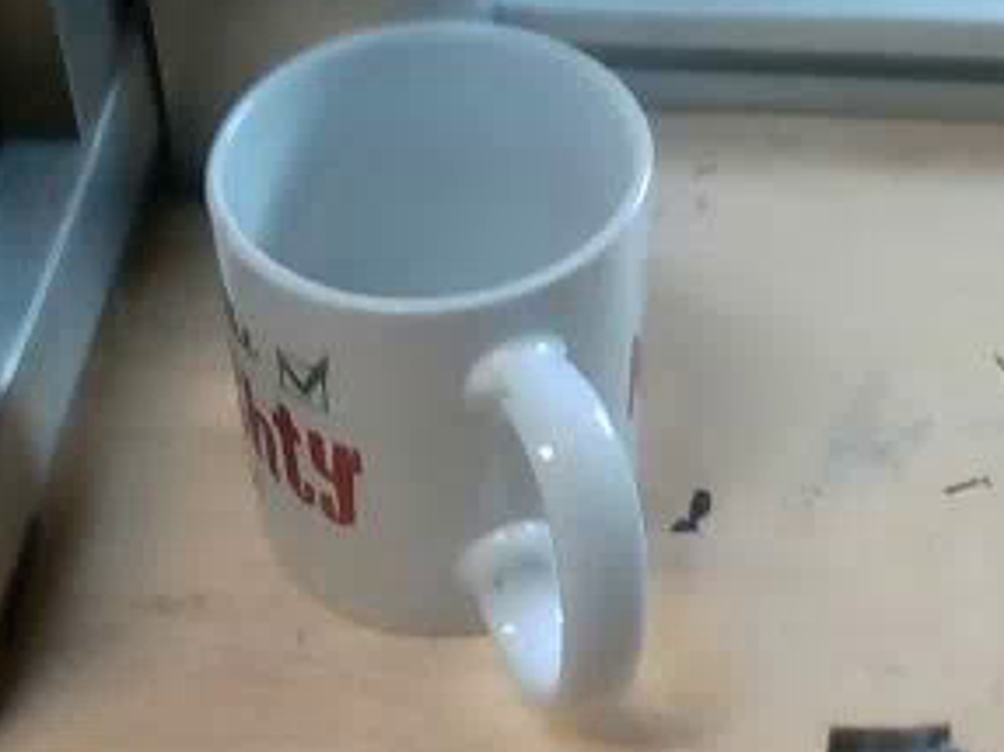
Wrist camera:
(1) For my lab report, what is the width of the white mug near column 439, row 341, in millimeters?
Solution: approximately 75 mm
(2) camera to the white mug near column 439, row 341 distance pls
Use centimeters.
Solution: approximately 36.9 cm
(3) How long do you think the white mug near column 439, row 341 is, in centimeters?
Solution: approximately 12.2 cm
